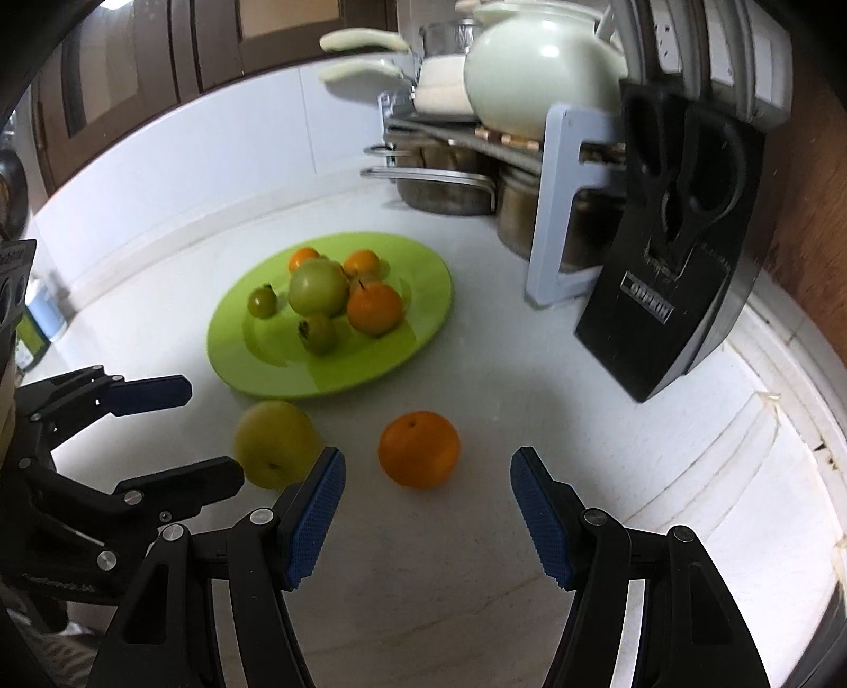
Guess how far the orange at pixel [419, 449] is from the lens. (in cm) Approximately 15.3 centimetres.
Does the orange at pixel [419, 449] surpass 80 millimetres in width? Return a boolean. False
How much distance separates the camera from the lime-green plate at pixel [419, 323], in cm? Approximately 23.6 centimetres.
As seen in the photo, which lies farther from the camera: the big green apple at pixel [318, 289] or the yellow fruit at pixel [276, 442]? The big green apple.
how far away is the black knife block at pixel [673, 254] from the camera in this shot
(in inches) Approximately 5.5 inches.
